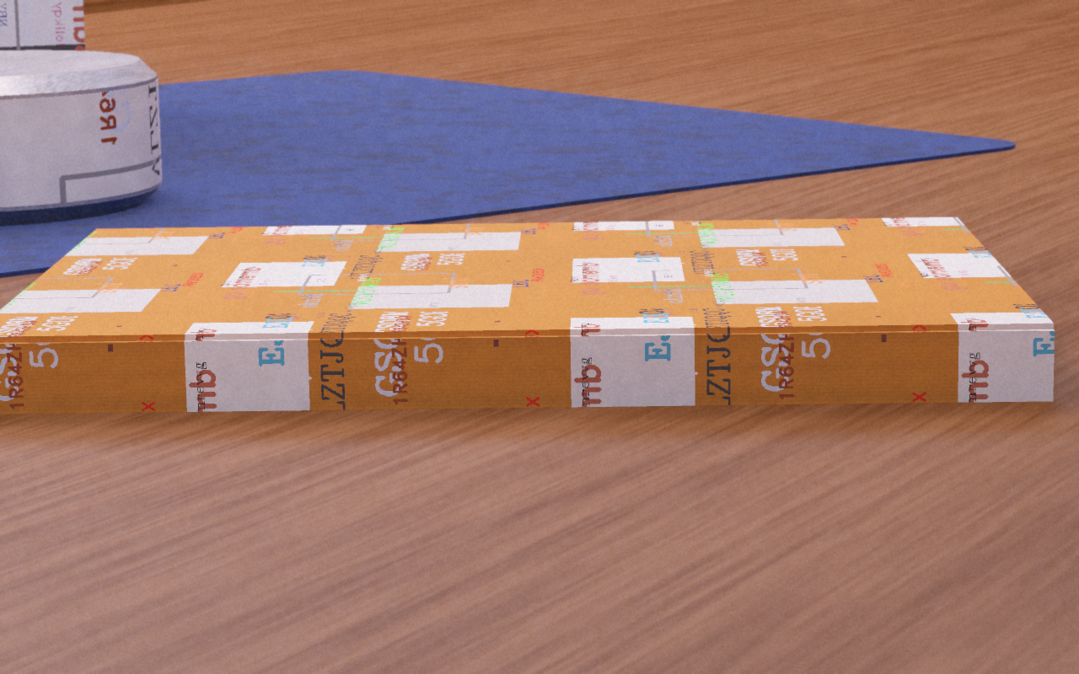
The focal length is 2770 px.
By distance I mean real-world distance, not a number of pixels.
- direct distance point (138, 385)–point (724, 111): 17.7 inches
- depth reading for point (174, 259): 20.5 inches
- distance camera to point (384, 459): 16.2 inches
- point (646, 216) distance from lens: 25.8 inches
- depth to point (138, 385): 17.6 inches
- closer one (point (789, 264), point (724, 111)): Point (789, 264)
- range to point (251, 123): 33.9 inches
